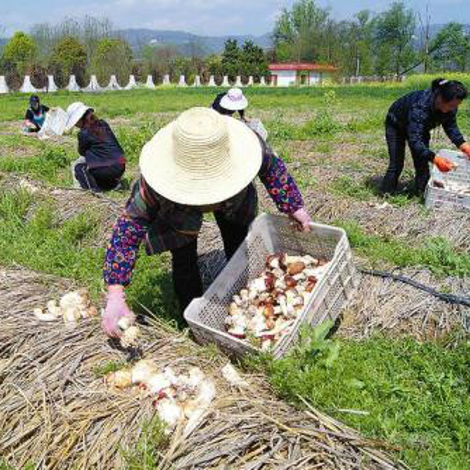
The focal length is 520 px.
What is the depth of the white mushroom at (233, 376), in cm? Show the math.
Opposite edges: (225, 364), (244, 387)
Real span ~ 13.5 cm
Span in the image = sqrt((244 - 225)**2 + (387 - 364)**2) = 30 px
Depth = focal length * real span / span in the image = 520 * 13.5 / 30 = 234.0 cm
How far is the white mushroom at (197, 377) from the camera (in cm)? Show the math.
Opposite edges: (196, 366), (196, 387)
Real span ~ 9.1 cm
Span in the image = 387 - 366 = 21 px
Depth = focal length * real span / span in the image = 520 * 9.1 / 21 = 225.3 cm
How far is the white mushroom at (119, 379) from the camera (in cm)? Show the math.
Opposite edges: (107, 378), (131, 378)
Real span ~ 11.5 cm
Span in the image = 131 - 107 = 24 px
Depth = focal length * real span / span in the image = 520 * 11.5 / 24 = 249.2 cm
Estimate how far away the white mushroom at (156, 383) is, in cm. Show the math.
Opposite edges: (146, 389), (168, 377)
Real span ~ 11.1 cm
Span in the image = sqrt((168 - 146)**2 + (389 - 377)**2) = 25 px
Depth = focal length * real span / span in the image = 520 * 11.1 / 25 = 230.9 cm
